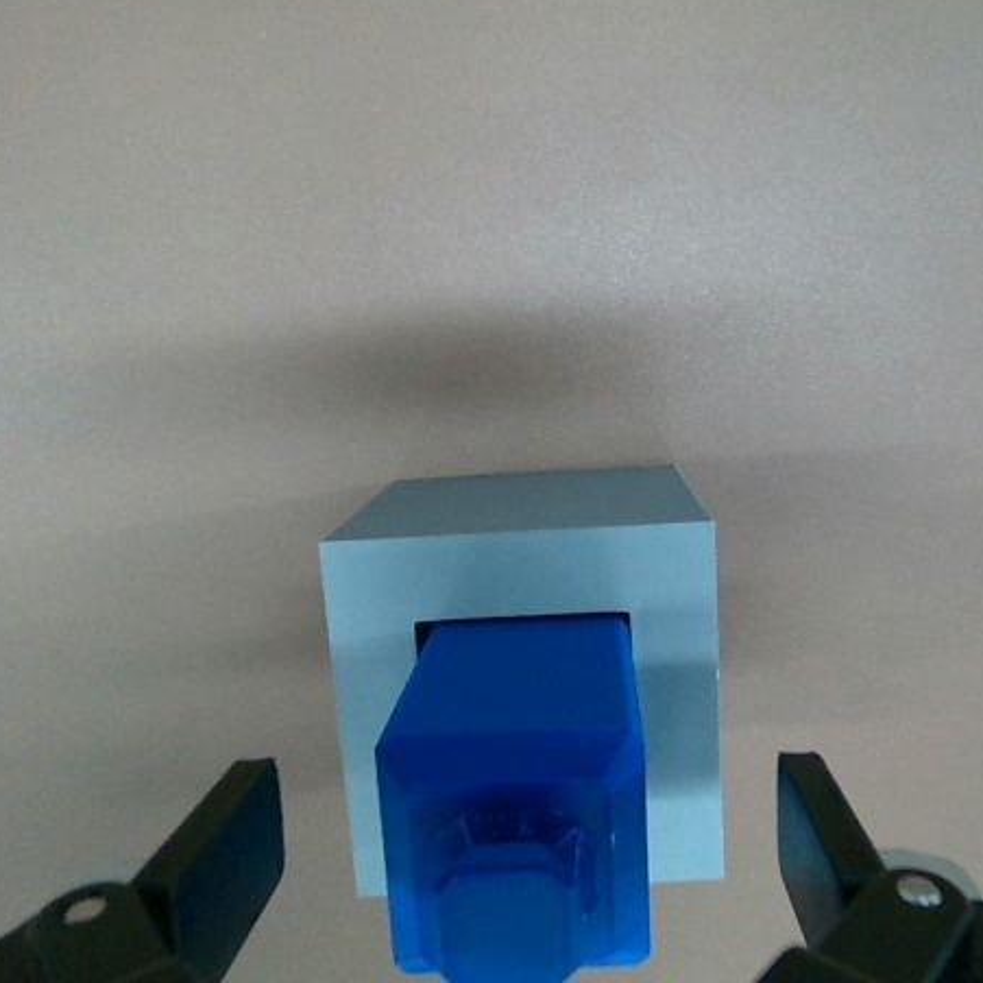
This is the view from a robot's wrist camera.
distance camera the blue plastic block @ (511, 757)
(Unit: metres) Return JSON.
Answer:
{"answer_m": 0.146}
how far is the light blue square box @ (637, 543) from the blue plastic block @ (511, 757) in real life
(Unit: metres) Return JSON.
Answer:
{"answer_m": 0.065}
